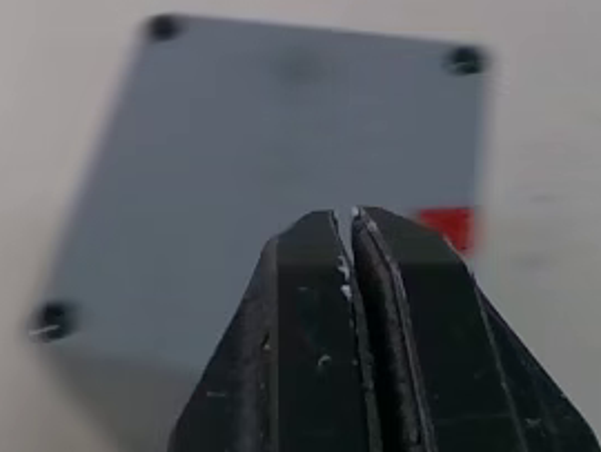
The point at (457,234) is how far from the camera (centimetres)?
That's 15.0 cm.
Which is at less depth: the point at (406,386) or the point at (139,350)?
The point at (406,386) is nearer the lens.
What's the distance to the point at (61,268) from the camera position (centimetres)?
14.8 cm or so.
